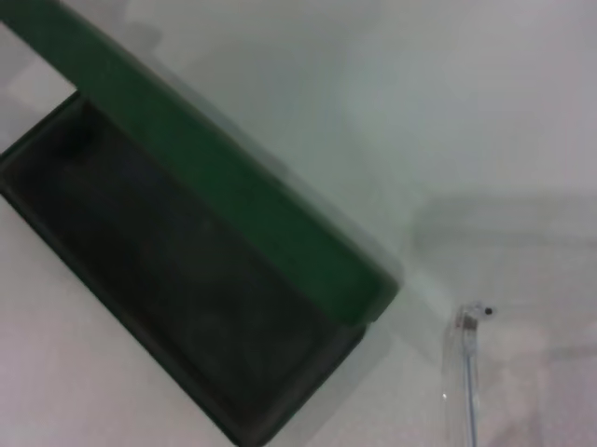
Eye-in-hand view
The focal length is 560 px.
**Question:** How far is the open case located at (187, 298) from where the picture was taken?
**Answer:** 207 mm.

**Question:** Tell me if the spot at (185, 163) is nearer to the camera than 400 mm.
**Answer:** Yes.

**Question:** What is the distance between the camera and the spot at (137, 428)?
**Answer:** 195 mm.

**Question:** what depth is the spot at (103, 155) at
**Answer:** 229 mm.

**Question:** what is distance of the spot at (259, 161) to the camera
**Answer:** 228 mm.

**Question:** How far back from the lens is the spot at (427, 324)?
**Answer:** 203 mm.

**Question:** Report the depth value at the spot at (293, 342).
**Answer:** 200 mm.

